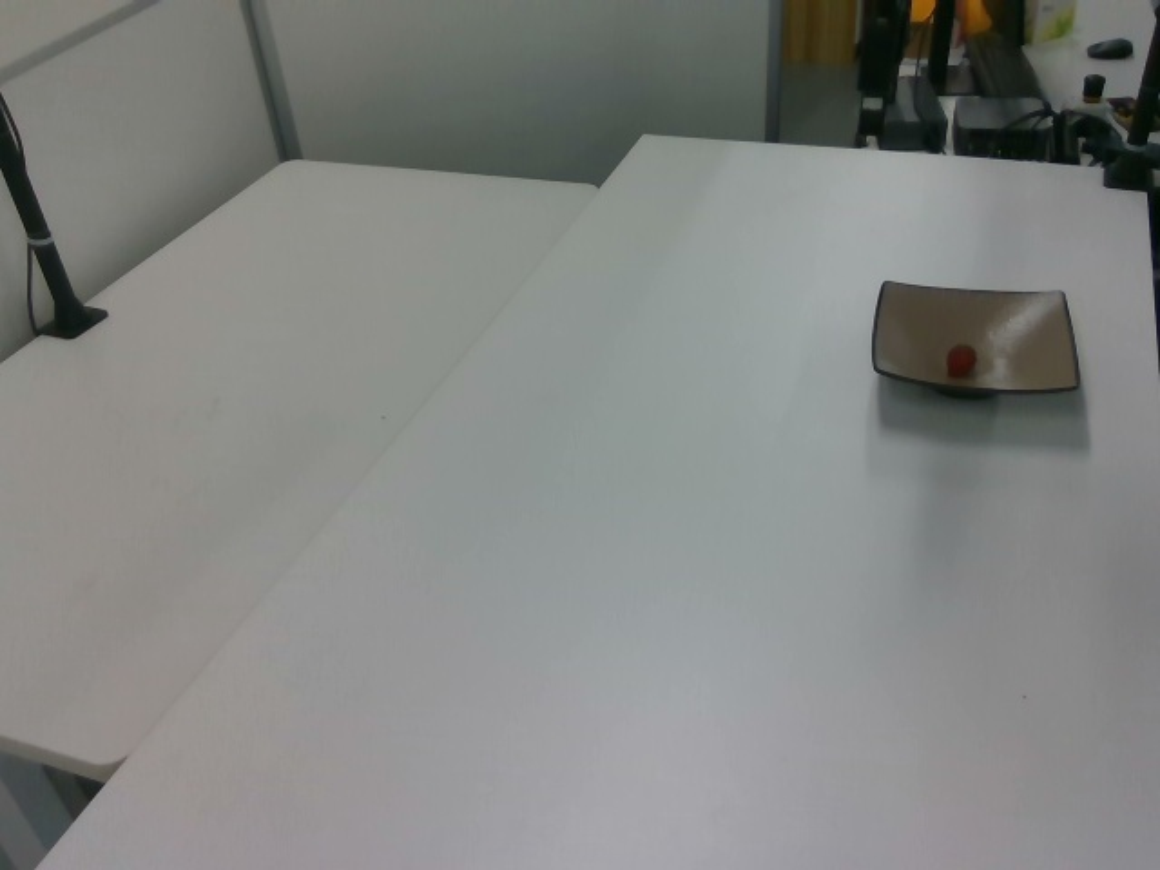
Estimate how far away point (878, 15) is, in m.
0.948
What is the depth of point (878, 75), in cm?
105.5
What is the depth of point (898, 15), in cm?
94.6
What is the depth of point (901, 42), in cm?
96.3
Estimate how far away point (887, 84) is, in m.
0.943
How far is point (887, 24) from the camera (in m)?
0.925
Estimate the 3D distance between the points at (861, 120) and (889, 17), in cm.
8.9
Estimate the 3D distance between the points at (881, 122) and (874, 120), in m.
0.010
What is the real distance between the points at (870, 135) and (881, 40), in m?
0.090
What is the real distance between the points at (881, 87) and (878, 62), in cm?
2.1
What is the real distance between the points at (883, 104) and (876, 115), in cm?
1.1
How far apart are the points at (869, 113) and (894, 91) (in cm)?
10.1
